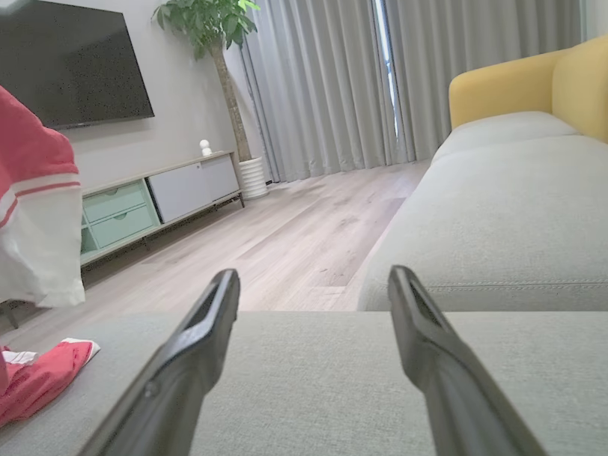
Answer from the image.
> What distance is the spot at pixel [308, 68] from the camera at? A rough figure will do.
Roughly 145 in
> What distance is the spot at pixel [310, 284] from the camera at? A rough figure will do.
Roughly 55 in
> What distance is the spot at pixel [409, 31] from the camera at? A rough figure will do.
Roughly 127 in
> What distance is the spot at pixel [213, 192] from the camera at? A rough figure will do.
Roughly 113 in
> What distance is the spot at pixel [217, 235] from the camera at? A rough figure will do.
Roughly 98 in
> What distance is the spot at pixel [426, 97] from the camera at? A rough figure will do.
Roughly 131 in
